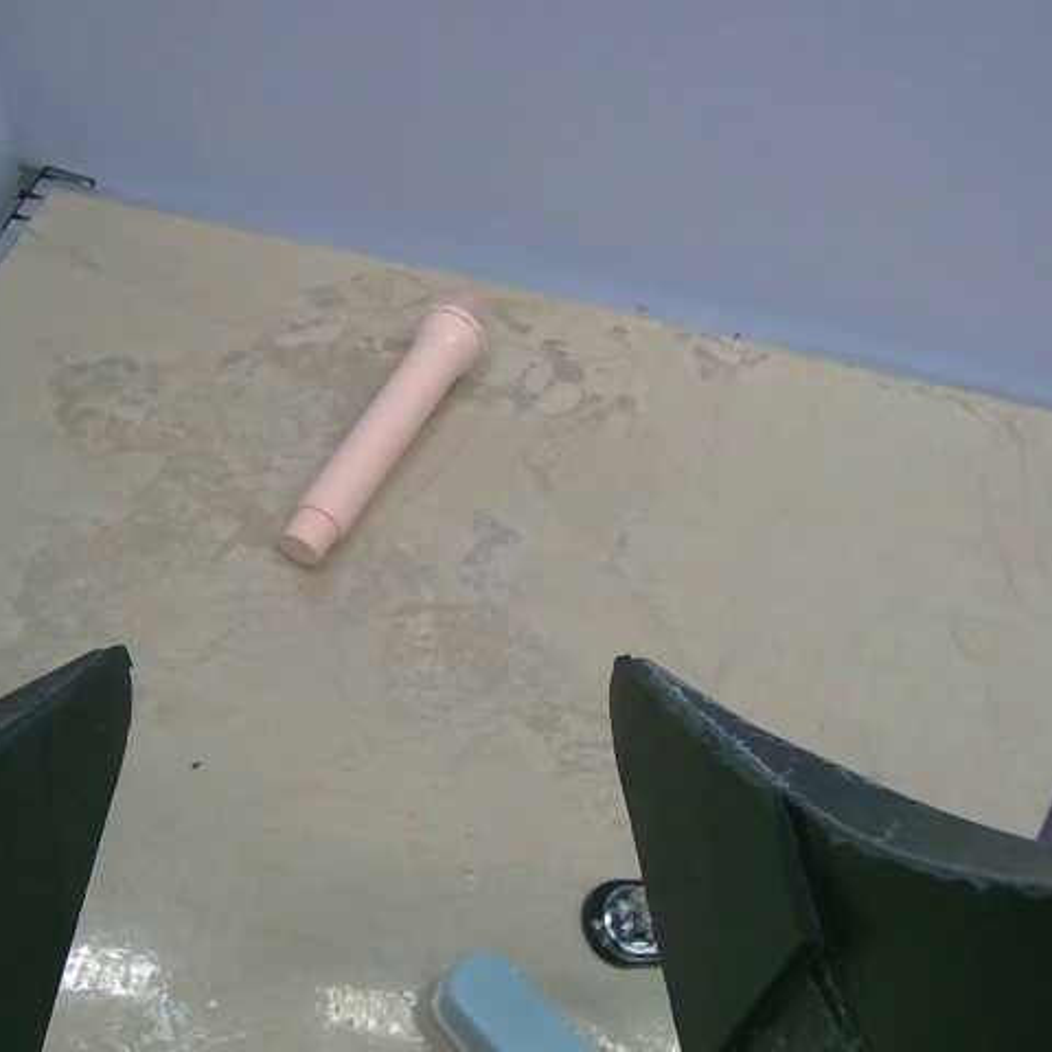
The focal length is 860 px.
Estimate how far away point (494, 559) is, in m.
0.500
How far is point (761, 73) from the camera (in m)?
0.556
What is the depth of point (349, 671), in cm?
43.9
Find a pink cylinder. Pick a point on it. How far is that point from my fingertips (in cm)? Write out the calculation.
Where the fingertips would meet: at (369, 674), depth ≈ 14.8 cm
Pink cylinder: at (384, 439), depth ≈ 50.4 cm
Ahead = object depth − fingertip depth = 50.4 − 14.8 = 35.6 cm
Right of the fingertips ≈ -1.1 cm
Down from the fingertips ≈ -7.9 cm
Total distance = √(ahead² + right² + down²) = √(35.6² + (-1.1)² + (-7.9)²) = 36.5 cm
